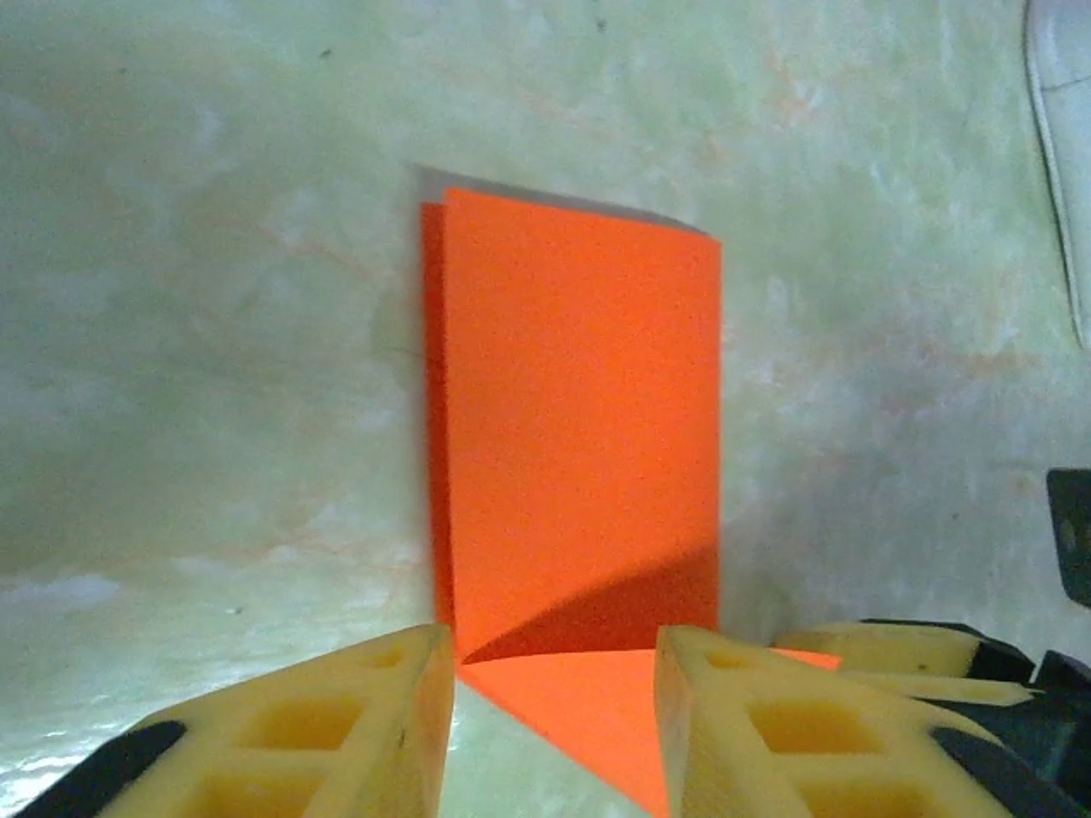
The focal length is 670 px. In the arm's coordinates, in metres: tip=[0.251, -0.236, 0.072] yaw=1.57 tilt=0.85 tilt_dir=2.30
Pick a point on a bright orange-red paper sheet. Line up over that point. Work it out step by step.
Bright orange-red paper sheet: at (573, 322)
Where the gripper would land: (372, 551)
Offset right in the picture ≈ 0.052 m
Offset up in the picture ≈ 0.053 m
Picture right, in the arm's axes = (cos(yaw), sin(yaw)) = (cos(1.57), sin(1.57)) = (0.001, 1.000)
Picture up, in the arm's axes = (-sin(yaw), cos(yaw)) = (-1.000, 0.001)
Move = offset right · picture right + offset up · picture up = 0.052 · (0.001, 1.000) + 0.053 · (-1.000, 0.001) = (-0.053, 0.052) m
New position = tip + move = (0.251, -0.236) + (-0.053, 0.052) = (0.198, -0.184) m
Length of the move = √((-0.053)² + 0.052²) = 0.074 m
Lined up to begin with (within 0.02 m)? 0.074 ≥ 0.02, so no
